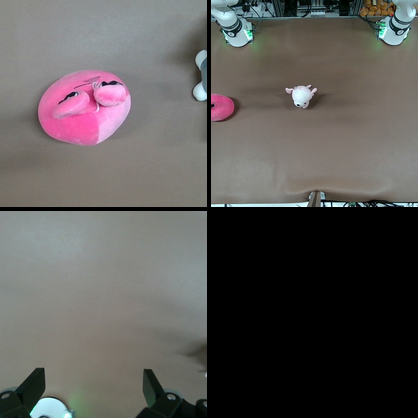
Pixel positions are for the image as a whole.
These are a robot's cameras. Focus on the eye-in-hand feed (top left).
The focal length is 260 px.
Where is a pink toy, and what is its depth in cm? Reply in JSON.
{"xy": [85, 106], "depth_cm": 44.1}
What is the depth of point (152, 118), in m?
0.61
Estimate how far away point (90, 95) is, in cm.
44.2
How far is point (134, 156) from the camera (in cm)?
62.4
